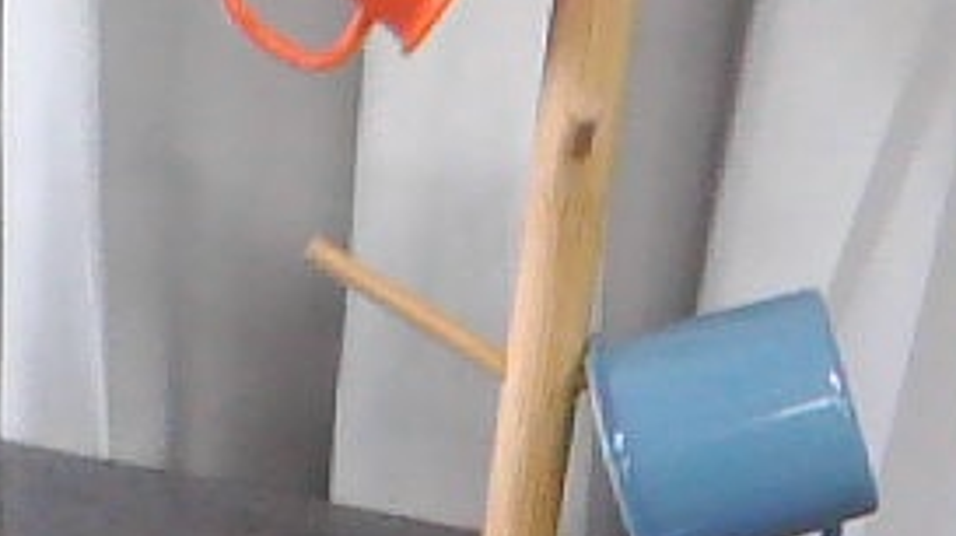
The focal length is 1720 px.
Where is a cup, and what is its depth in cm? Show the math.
Pixel: (726, 411)
Opposite edges: (613, 490), (856, 423)
Size in the image = √((856 - 613)² + (490 - 423)²) = 252 px
Real size ≈ 6.9 cm
Depth = focal length · real size / size in the image = 1720 · 6.9 / 252 = 47.1 cm
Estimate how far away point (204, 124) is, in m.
0.648
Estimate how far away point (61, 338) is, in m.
0.674
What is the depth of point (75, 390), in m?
0.684
